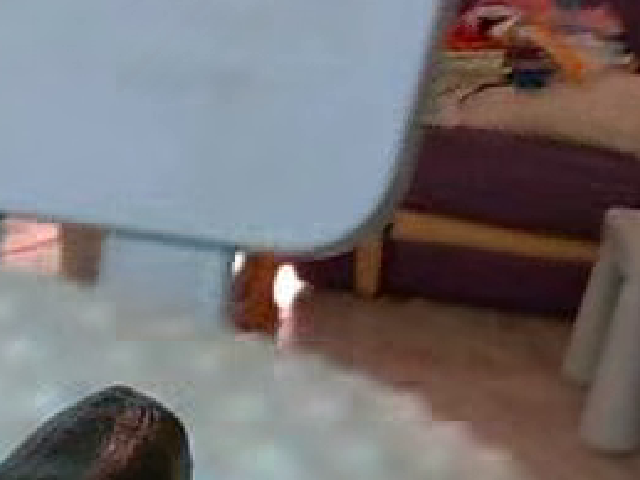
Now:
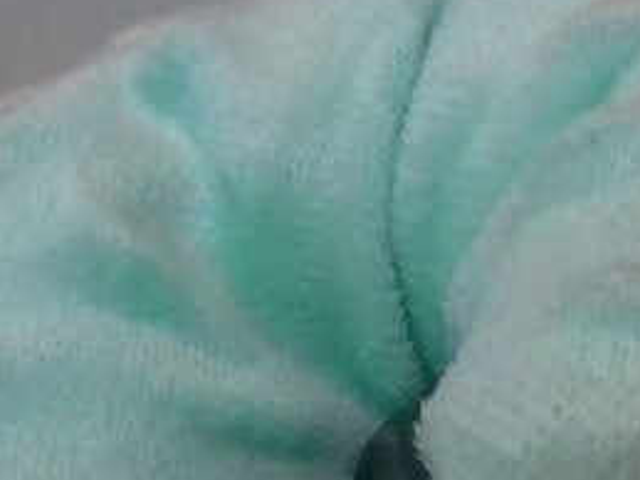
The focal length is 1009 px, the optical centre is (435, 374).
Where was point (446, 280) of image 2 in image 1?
out of view
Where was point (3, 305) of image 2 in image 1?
out of view
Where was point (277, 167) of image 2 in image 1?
out of view
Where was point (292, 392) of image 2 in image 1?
out of view
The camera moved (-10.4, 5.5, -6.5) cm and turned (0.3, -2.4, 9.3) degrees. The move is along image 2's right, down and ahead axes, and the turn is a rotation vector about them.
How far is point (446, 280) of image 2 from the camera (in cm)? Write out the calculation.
Match in image 1: out of view, so can't triangulate
Estimated depth ≈ 9.5 cm
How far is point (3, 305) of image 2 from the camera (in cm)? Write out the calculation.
Match in image 1: out of view, so can't triangulate
Estimated depth ≈ 8.8 cm
